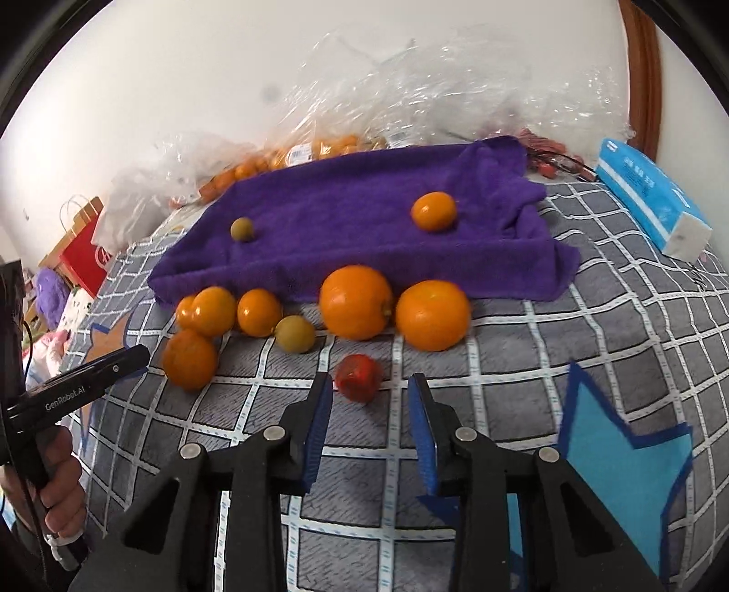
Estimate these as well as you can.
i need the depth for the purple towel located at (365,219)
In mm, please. 251mm
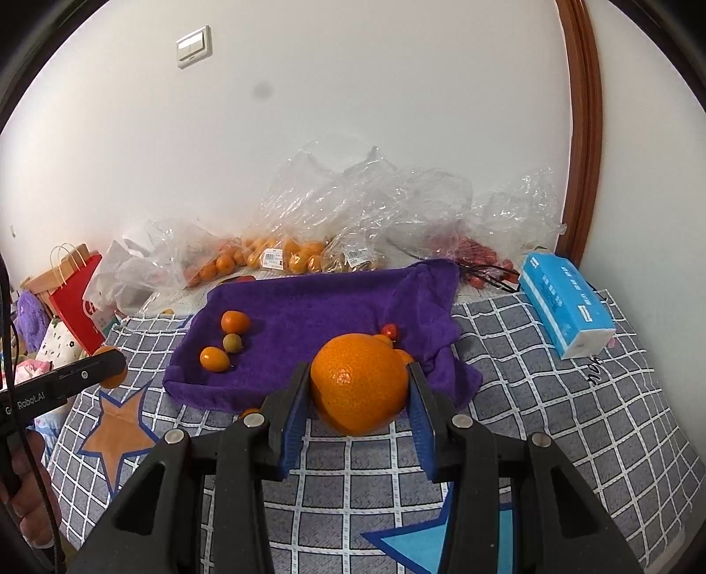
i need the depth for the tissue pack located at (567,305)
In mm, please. 258mm
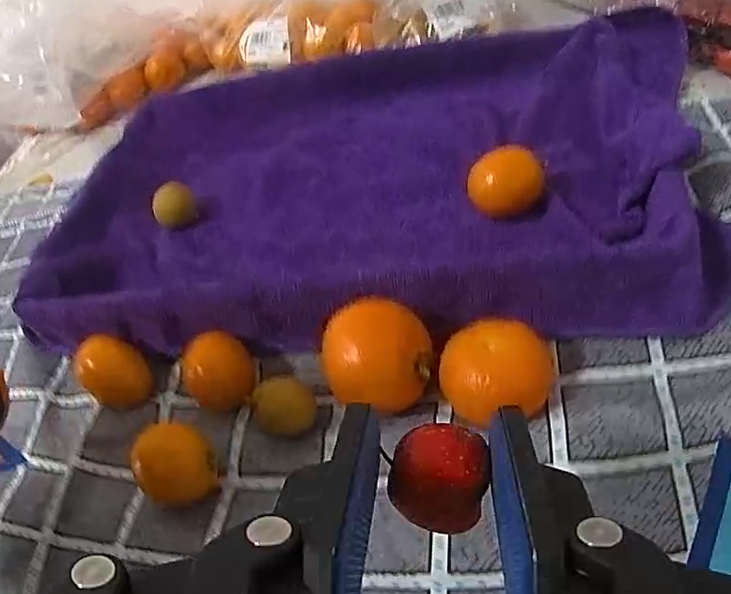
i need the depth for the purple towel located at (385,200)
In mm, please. 301mm
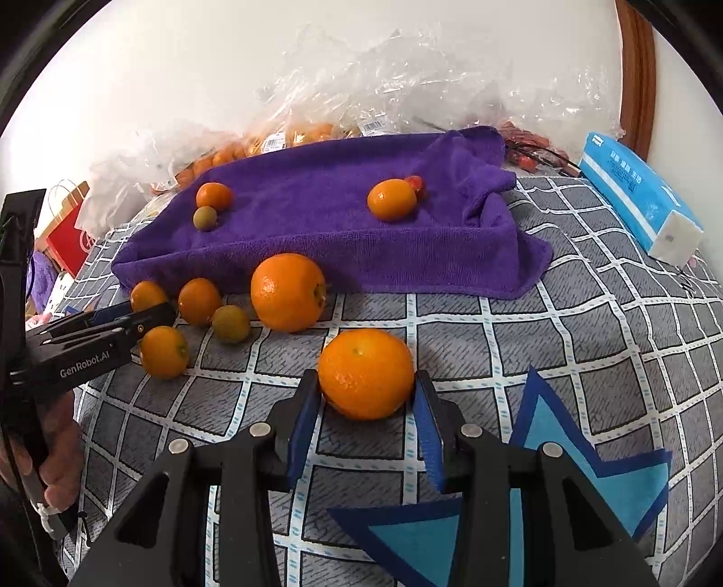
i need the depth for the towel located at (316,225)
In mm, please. 216mm
